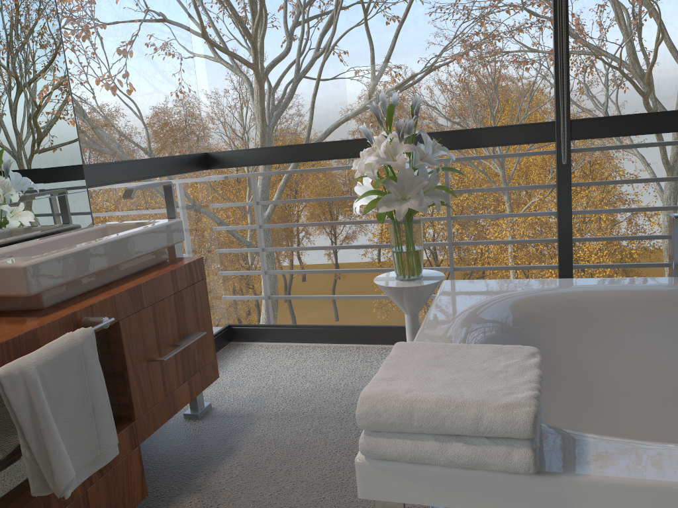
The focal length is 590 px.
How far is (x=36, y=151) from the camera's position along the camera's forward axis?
202cm

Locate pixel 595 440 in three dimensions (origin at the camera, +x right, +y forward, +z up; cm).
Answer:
(48, 109, -36)

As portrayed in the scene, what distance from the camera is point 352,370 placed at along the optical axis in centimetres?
281

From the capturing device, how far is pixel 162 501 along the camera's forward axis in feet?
6.21

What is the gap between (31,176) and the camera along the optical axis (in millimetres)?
1998

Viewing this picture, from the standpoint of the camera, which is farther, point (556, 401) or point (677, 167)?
point (677, 167)

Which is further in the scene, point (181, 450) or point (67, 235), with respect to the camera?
point (181, 450)

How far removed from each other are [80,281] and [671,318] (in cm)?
187

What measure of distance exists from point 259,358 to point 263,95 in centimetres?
1291

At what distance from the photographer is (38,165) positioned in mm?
2029

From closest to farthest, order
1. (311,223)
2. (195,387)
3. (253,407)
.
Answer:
(195,387) < (253,407) < (311,223)

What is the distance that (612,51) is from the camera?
13.3 ft

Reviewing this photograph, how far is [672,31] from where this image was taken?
3.91 metres

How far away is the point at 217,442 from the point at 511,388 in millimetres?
1498

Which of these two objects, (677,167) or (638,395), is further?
(677,167)

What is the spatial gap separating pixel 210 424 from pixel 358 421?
1.49 m

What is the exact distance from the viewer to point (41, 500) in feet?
4.72

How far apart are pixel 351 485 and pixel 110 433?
0.77 meters

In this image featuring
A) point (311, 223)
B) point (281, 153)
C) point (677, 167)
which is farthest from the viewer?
point (677, 167)

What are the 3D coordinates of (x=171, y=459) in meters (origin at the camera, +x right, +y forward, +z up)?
(-0.61, 2.15, -0.77)

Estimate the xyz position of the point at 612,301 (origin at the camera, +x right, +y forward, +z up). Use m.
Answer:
(0.93, 2.00, -0.18)

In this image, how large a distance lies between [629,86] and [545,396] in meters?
2.93

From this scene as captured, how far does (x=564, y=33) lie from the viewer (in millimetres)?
2543
